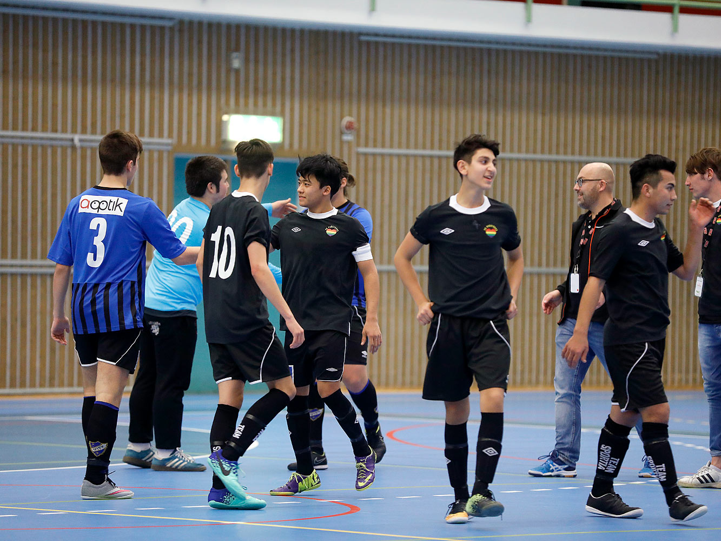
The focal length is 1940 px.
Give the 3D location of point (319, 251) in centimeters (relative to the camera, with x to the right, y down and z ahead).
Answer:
(-23, -11, 1119)

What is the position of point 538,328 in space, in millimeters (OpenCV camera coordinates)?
(2714, 887, 29644)

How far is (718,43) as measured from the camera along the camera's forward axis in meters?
28.5

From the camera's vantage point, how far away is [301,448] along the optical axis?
11351 mm

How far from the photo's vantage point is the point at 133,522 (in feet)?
31.1

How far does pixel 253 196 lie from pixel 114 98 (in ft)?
51.0

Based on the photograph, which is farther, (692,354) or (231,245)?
(692,354)

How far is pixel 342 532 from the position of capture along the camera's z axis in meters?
9.12

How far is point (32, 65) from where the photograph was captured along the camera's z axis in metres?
25.3

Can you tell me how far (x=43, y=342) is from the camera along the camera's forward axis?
25448 millimetres

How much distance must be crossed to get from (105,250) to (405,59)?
58.5ft

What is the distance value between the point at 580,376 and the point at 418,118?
15.7m

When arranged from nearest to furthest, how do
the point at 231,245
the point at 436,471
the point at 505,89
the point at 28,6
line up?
the point at 231,245
the point at 436,471
the point at 28,6
the point at 505,89

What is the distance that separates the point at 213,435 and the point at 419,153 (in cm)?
1832

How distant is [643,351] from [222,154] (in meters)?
17.1

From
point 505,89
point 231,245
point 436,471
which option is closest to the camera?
point 231,245

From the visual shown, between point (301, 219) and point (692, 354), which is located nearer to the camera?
point (301, 219)

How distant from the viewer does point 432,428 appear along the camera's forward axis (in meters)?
18.8

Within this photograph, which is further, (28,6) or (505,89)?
(505,89)

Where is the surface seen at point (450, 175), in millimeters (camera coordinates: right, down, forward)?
(1339, -1416, 28986)

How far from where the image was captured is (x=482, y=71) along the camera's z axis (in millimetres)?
29143

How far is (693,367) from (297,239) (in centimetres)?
2048

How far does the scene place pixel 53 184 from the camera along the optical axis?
25.6 meters
